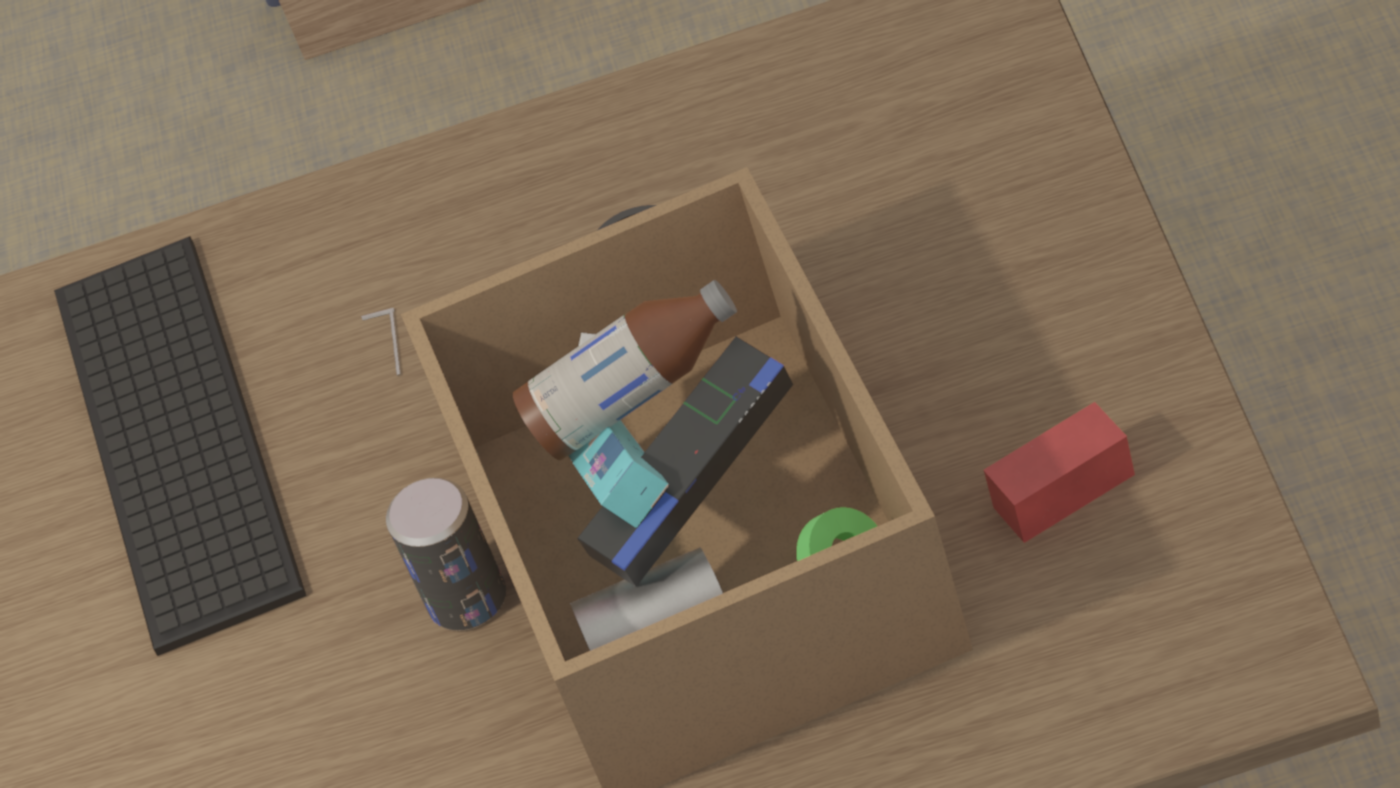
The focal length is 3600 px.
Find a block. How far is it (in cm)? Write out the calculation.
Pixel: (1059, 472)
Edge pixels: (996, 510), (1122, 433)
Size in pixels = √((1122 − 996)² + (510 − 433)²) = 148 px
Real size ≈ 11.4 cm
Distance from the camera = focal length × real size / size in pixels = 3600 × 11.4 / 148 = 277.3 cm
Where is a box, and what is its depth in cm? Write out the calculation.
Pixel: (692, 457)
Edge pixels: (656, 437), (716, 483)
Size in pixels = √((716 − 656)² + (483 − 437)²) = 76 px
Real size ≈ 5.8 cm
Distance from the camera = focal length × real size / size in pixels = 3600 × 5.8 / 76 = 274.7 cm
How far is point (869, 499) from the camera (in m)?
2.848
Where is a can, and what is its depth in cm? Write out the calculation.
Pixel: (446, 554)
Edge pixels: (409, 572), (484, 536)
Size in pixels = √((484 − 409)² + (572 − 536)²) = 83 px
Real size ≈ 6.4 cm
Distance from the camera = focal length × real size / size in pixels = 3600 × 6.4 / 83 = 277.6 cm
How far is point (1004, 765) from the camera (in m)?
2.666
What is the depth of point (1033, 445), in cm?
278.7
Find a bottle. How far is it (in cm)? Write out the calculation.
Pixel: (619, 369)
Edge pixels: (531, 430), (727, 294)
Size in pixels = √((727 − 531)² + (430 − 294)²) = 239 px
Real size ≈ 18.3 cm
Distance from the camera = focal length × real size / size in pixels = 3600 × 18.3 / 239 = 275.6 cm
